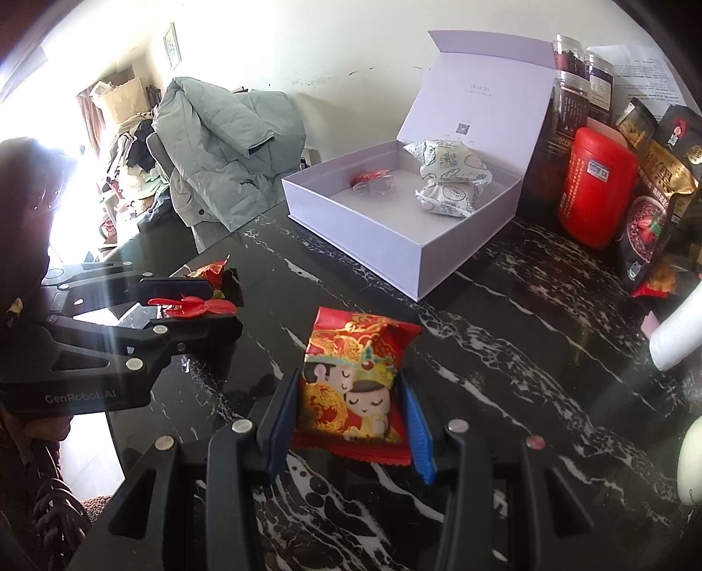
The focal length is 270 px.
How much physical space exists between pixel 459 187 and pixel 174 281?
1.017ft

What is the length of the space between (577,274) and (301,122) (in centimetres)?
91.1

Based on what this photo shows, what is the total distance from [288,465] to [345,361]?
103 mm

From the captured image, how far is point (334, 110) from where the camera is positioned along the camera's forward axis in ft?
2.249

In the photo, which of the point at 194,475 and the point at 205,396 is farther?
the point at 205,396

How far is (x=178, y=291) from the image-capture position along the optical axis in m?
0.152

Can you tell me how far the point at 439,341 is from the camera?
20.5 centimetres

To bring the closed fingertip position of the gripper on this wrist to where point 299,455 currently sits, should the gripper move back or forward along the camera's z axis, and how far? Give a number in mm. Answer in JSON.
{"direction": "forward", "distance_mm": 30}

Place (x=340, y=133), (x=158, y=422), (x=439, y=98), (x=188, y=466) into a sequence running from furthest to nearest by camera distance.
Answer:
(x=340, y=133)
(x=439, y=98)
(x=158, y=422)
(x=188, y=466)

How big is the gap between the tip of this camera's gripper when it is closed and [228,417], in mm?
118

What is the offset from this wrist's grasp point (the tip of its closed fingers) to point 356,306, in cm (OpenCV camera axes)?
(0.6, -3.5, 11.0)

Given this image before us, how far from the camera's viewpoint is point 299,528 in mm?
124

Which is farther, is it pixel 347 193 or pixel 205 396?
pixel 347 193

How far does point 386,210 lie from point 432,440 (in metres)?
0.310

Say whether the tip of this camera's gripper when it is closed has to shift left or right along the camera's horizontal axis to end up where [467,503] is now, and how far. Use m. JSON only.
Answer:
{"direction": "right", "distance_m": 0.027}

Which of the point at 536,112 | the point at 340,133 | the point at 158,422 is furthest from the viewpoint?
the point at 340,133

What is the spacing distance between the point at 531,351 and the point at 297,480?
204mm

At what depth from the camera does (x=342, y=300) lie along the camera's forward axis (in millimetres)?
246

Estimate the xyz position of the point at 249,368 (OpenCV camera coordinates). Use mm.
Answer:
(-81, 53, 208)

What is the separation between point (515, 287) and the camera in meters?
0.230

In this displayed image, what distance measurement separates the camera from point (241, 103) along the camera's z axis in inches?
25.54

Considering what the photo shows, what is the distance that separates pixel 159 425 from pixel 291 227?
0.278m

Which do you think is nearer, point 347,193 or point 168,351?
point 168,351

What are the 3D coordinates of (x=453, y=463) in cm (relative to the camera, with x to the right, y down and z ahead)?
(3.1, 4.7, 6.5)

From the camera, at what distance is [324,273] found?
27.2 centimetres

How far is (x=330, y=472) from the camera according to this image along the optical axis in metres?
0.150

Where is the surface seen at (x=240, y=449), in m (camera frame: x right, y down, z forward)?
(-0.032, 0.043, 0.068)
